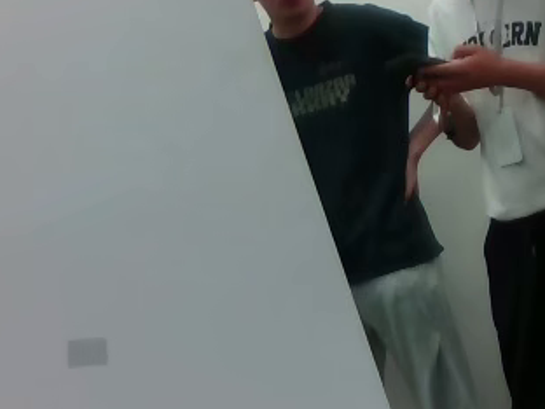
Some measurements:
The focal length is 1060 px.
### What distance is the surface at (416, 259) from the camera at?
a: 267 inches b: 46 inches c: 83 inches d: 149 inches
c

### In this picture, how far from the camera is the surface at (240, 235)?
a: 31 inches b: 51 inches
a

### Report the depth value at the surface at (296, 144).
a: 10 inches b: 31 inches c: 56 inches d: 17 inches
b

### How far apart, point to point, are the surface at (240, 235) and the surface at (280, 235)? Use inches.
1 inch

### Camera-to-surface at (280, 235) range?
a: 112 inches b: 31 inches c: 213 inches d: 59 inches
b

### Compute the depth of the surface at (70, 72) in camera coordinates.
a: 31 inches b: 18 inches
a

